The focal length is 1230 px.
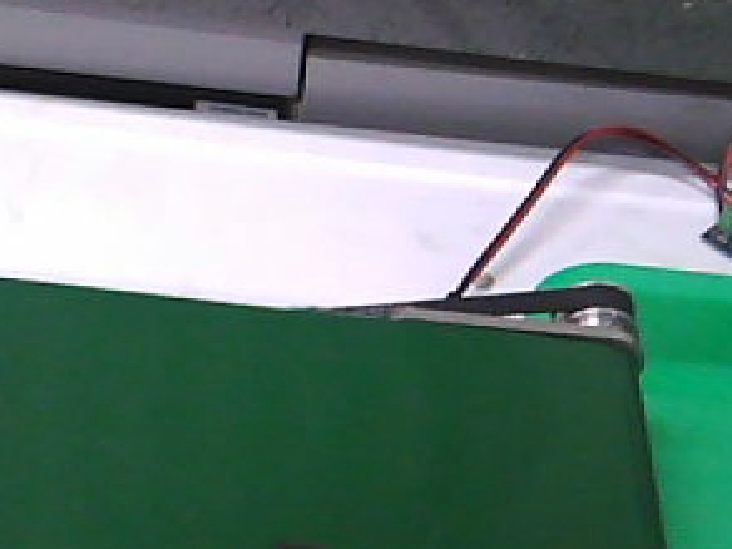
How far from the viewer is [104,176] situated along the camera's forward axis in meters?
0.521

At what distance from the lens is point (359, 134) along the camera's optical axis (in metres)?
0.564

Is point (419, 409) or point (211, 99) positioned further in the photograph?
point (211, 99)

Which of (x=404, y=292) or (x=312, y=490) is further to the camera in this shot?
(x=404, y=292)

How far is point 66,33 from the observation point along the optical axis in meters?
0.544

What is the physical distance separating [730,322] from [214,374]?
212mm

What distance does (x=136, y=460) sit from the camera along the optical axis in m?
0.338

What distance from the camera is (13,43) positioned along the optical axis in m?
0.548

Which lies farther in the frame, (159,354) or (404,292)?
(404,292)

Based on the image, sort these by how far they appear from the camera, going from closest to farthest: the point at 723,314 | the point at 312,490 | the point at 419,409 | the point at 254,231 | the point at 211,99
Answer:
the point at 312,490, the point at 419,409, the point at 723,314, the point at 254,231, the point at 211,99

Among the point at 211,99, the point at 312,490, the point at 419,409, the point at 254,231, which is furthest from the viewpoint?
the point at 211,99

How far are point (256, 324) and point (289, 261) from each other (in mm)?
121

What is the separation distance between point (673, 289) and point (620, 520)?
14.7 cm

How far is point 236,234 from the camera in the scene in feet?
1.662

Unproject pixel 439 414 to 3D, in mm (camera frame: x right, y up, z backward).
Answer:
(22, -41, -364)

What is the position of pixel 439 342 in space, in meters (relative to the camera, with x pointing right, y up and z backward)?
(0.023, -0.021, -0.385)

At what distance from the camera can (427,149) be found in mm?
562

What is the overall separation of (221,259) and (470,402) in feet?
0.526

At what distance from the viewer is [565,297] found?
40.8 cm

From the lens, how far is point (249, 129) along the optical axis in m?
0.555

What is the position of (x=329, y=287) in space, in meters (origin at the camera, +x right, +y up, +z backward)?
(-0.015, -0.005, -0.492)

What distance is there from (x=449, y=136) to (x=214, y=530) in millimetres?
294

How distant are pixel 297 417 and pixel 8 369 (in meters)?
0.086
